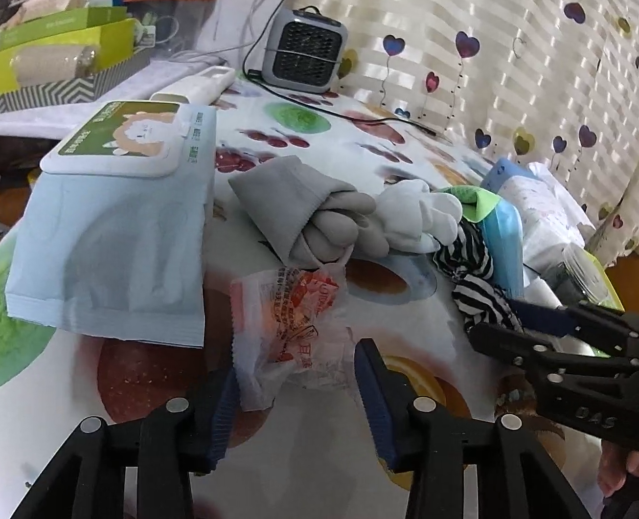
- What's the front-to-back distance from the crumpled red-and-white plastic wrapper at x=293, y=322 to the grey fan heater at x=304, y=51, relative to the camera (cm)?
- Roughly 27.4 cm farther from the camera.
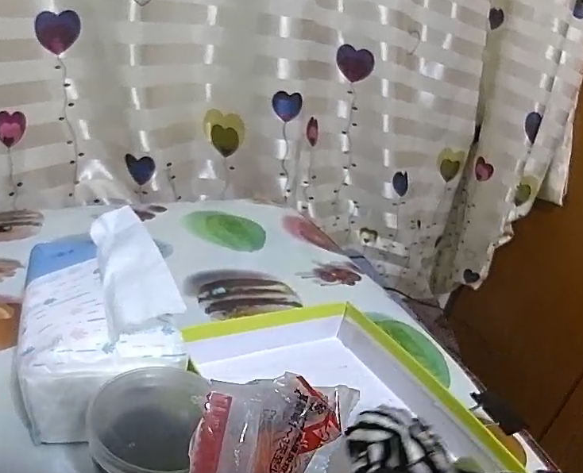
- What's the front-to-back distance from the striped sock at x=391, y=444 to the tissue pack at x=89, y=336, relative to the camera (cm)?
- Roughly 4.5 cm farther from the camera.
